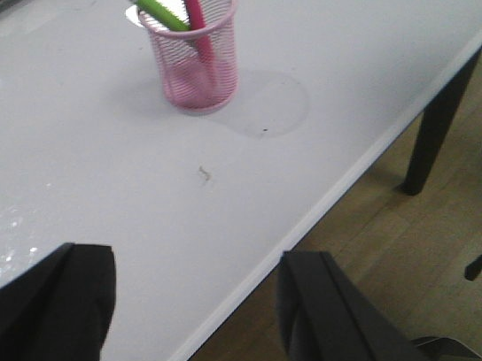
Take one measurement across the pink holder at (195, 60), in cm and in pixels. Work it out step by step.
Physical size ≈ 7.2 cm
Opposite edges: (158, 63), (233, 38)
Size in pixels = √((233 − 158)² + (63 − 38)²) = 79 px
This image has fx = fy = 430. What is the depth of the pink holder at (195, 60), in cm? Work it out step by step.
Depth = focal length × physical size / size in pixels = 430 × 7.2 / 79 = 39.2 cm
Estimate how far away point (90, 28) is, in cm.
52.7
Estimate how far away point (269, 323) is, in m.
1.094
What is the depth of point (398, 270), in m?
1.101
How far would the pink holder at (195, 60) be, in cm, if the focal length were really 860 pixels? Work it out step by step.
Depth = focal length × physical size / size in pixels = 860 × 7.2 / 79 = 78.4 cm
